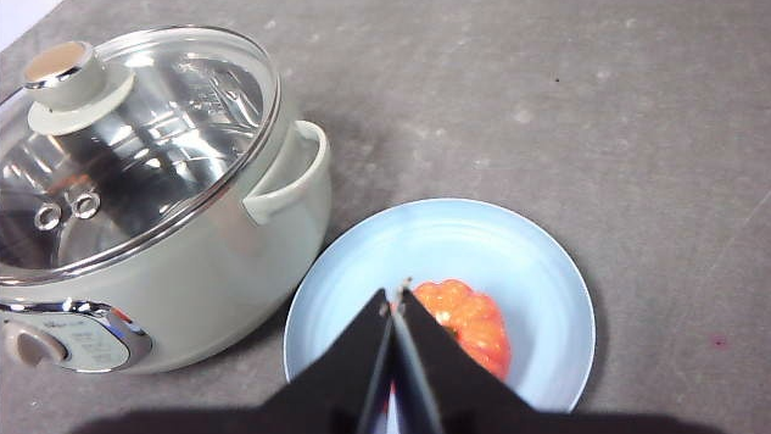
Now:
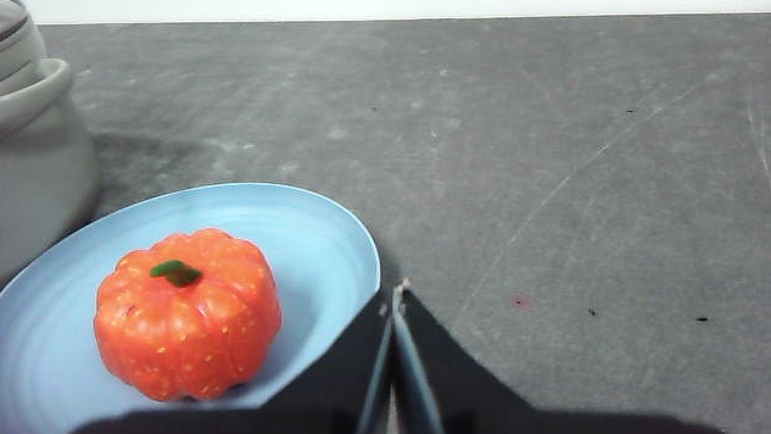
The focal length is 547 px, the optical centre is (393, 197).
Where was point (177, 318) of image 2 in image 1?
hidden
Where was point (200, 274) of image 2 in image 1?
[457, 334]
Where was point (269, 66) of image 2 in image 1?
[441, 15]
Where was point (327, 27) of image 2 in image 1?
out of view
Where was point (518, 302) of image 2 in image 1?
[718, 343]
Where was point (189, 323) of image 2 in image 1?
hidden
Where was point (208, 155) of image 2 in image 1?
[406, 142]
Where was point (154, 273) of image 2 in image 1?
hidden
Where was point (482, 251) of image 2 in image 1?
[682, 280]
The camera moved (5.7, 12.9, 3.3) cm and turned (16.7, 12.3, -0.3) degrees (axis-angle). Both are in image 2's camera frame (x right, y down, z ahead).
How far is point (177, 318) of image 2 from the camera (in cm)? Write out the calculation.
Same point in image 1: hidden, so can't triangulate
Estimated depth ≈ 22.5 cm
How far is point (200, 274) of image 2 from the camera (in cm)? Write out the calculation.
Same point in image 1: (457, 334)
Lens distortion: small
Corrected for the turn = (457, 334) rotated by (-16.7, -12.3, 0.3) degrees = (338, 523)
Parallax in y = 523 − 274 = 249 px
Pixels from centre = 523 − 197 = 326 px
Depth = (focal length × move down − pixels from centre × move ahead) ÷ parallax = (547 × 12.9 − 326 × 3.3) ÷ 249 = (7056.3 − 1075.8) ÷ 249 = 5980.5 ÷ 249 = 24.0 cm
